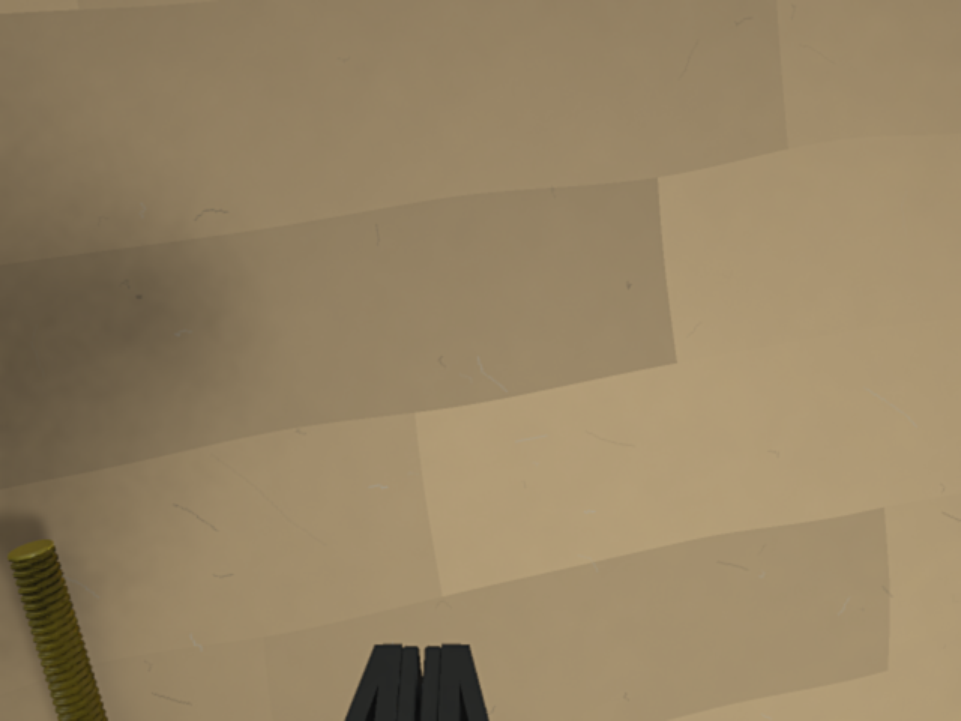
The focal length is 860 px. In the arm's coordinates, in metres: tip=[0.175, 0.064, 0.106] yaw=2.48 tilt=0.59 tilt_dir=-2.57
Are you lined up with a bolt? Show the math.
Bolt: pixel (56, 631)
Where the gripper would land: (373, 484)
Offset right in the image ≈ -0.073 m
Offset up in the image ≈ -0.025 m
Image right, in the arm's axes = (cos(yaw), sin(yaw)) = (cos(2.48), sin(2.48)) = (-0.789, 0.614)
Image up, in the arm's axes = (-sin(yaw), cos(yaw)) = (-0.614, -0.789)
Move = offset right × image right + offset up × image up = -0.073 × (-0.789, 0.614) + (-0.025) × (-0.614, -0.789) = (0.073, -0.025) m
Target = tip + move = (0.175, 0.064) + (0.073, -0.025) = (0.248, 0.039) m
Distance to move = √(0.073² + (-0.025)²) = 0.077 m
Lined up (within 0.02 m)? 0.077 ≥ 0.02, so no
